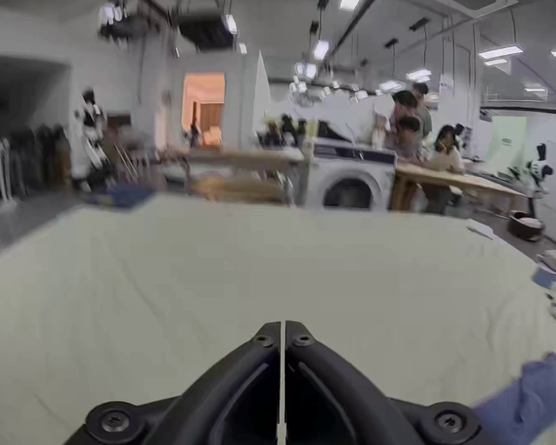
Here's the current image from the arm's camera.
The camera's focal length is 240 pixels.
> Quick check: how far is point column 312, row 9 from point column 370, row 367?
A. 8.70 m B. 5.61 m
A
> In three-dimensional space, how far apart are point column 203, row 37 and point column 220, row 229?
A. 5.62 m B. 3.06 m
A
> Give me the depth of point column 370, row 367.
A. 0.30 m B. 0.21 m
A
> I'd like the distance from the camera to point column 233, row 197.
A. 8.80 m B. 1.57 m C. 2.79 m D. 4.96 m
B
